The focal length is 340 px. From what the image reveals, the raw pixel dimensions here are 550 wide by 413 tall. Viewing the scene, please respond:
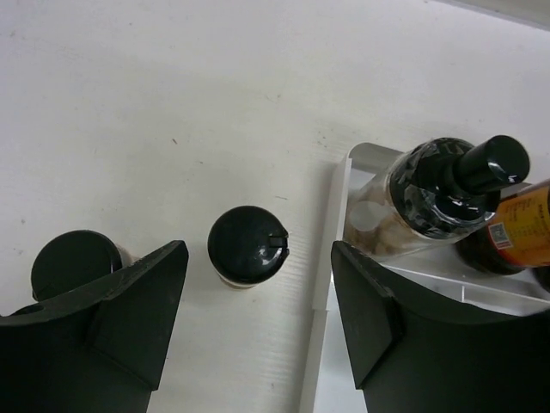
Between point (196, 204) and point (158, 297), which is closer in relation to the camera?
point (158, 297)

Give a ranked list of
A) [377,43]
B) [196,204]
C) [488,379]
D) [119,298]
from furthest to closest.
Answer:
[377,43] → [196,204] → [119,298] → [488,379]

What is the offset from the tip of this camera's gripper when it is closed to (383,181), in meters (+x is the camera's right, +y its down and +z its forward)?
(0.079, -0.035, 0.066)

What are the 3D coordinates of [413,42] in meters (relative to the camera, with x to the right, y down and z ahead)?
(0.155, -0.180, 0.354)

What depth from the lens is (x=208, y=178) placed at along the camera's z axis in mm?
287

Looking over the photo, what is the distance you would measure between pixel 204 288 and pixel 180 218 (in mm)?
60

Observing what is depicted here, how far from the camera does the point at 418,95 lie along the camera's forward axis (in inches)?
13.22

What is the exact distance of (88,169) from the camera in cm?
27.7

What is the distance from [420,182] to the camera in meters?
0.183

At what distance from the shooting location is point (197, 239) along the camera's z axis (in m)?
0.272

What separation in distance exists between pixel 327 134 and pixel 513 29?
0.878ft

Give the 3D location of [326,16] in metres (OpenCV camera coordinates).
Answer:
(0.061, -0.204, 0.349)

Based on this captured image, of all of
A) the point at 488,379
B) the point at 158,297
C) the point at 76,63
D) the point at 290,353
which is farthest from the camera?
the point at 76,63

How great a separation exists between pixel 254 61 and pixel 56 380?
0.317m

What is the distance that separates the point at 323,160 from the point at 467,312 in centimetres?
24.4

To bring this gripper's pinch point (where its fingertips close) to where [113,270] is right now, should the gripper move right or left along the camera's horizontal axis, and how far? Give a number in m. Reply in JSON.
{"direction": "left", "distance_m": 0.070}

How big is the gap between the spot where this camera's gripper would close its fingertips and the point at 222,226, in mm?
30

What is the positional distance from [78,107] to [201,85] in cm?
10.9

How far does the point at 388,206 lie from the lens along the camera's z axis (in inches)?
8.30

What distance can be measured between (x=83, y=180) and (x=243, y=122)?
14.4 cm

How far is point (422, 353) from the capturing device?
0.062 metres

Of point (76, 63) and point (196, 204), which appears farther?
point (76, 63)

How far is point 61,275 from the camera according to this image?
156mm

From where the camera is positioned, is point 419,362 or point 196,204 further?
point 196,204

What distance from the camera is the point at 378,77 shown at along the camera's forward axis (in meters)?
0.336

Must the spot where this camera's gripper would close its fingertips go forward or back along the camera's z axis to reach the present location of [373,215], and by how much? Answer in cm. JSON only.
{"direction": "forward", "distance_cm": 9.3}

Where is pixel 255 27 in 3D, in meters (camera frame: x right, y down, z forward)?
(-0.013, -0.185, 0.335)
